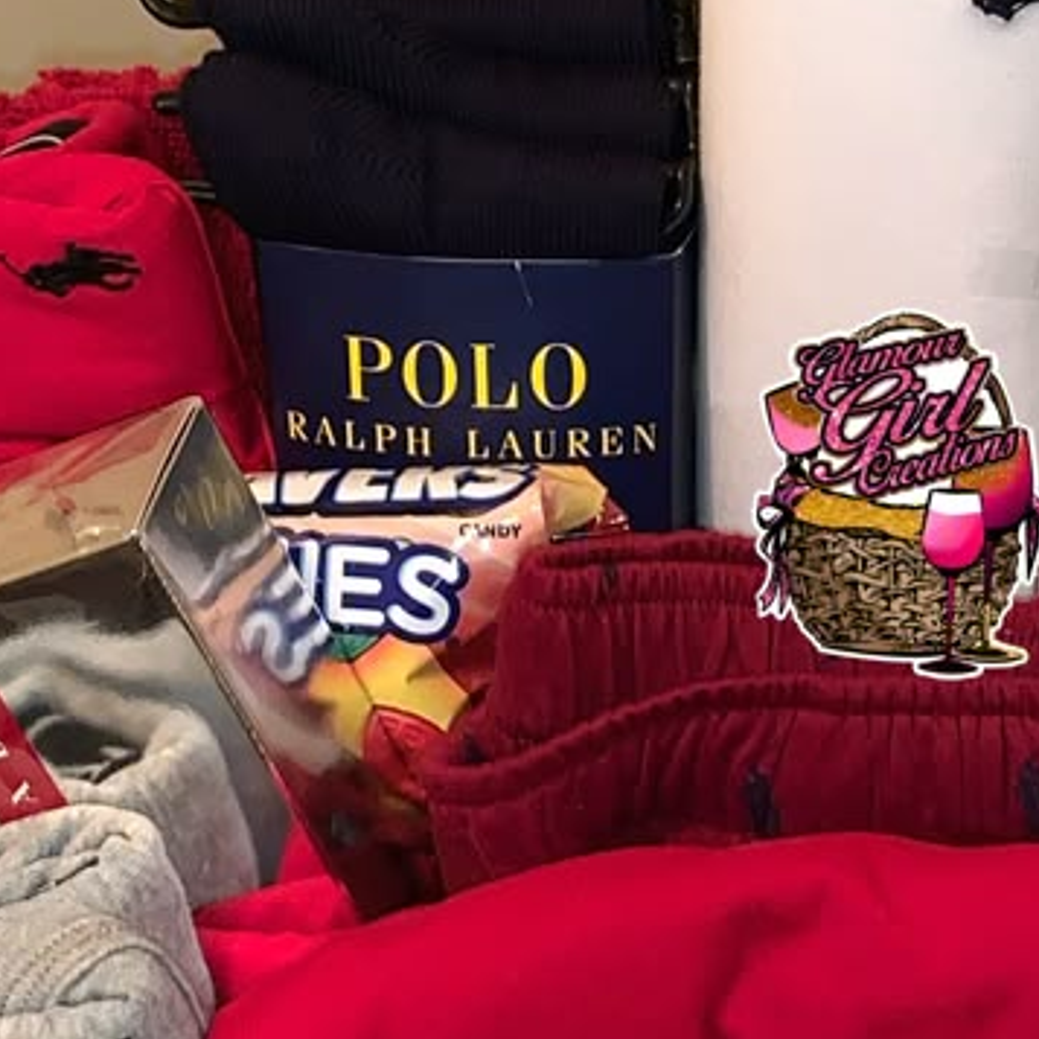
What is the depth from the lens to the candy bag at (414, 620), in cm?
69.3
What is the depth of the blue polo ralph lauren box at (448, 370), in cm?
73.5
